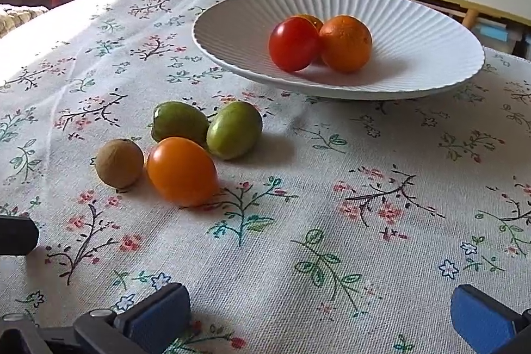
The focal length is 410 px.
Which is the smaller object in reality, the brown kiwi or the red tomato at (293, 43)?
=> brown kiwi
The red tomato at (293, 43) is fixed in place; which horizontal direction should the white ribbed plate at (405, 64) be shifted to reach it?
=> left
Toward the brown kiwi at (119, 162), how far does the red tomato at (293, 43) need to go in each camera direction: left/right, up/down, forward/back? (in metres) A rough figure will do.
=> left: 0.08, down: 0.08, back: 0.07
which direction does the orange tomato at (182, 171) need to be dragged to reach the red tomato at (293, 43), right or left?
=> right
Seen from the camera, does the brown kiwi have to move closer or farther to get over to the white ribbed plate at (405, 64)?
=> farther
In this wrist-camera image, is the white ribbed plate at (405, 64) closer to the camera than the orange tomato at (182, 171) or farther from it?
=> farther
